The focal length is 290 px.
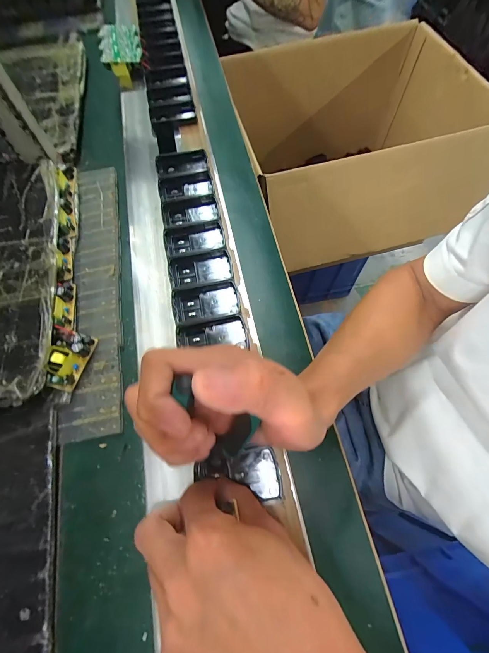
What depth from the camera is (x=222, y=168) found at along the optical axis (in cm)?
46.6

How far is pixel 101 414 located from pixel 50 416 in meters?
0.051

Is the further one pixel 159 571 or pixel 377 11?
pixel 377 11

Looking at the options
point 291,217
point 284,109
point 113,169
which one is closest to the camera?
point 113,169

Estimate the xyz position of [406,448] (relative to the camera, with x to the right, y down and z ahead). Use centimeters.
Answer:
(19.8, 15.0, 35.2)

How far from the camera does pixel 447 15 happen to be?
117.2cm

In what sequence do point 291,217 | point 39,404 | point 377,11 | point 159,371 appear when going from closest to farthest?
point 159,371 → point 39,404 → point 291,217 → point 377,11

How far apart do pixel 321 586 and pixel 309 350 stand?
232mm

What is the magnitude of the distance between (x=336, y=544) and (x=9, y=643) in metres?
0.288

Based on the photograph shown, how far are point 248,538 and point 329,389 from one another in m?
0.108

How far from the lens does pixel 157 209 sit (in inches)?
14.07

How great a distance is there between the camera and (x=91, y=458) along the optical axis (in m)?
0.302

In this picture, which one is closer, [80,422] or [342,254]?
[80,422]

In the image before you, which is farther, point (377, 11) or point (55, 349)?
point (377, 11)

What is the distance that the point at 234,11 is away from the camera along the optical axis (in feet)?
2.649

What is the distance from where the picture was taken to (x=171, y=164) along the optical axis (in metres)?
0.395

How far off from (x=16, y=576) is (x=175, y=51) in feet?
2.433

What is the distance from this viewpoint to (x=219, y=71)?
570 mm

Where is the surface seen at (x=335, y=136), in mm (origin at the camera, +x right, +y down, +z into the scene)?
(287, -595, 899)

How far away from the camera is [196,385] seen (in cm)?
12.9

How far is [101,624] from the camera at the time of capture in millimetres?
252

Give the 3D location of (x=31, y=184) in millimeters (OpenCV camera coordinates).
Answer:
(-289, -192, 388)

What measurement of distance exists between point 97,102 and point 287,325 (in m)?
0.498
